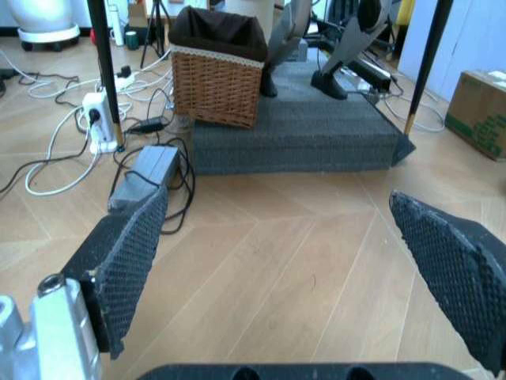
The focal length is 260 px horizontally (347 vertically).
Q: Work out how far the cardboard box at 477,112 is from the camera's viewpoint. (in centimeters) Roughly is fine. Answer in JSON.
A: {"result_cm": 115}
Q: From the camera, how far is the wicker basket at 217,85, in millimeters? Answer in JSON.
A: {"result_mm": 872}
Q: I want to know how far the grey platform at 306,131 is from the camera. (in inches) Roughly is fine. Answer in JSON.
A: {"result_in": 38}
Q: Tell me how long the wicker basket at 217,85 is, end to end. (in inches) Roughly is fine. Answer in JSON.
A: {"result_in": 11}
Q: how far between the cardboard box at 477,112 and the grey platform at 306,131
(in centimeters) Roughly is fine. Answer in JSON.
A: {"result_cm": 85}
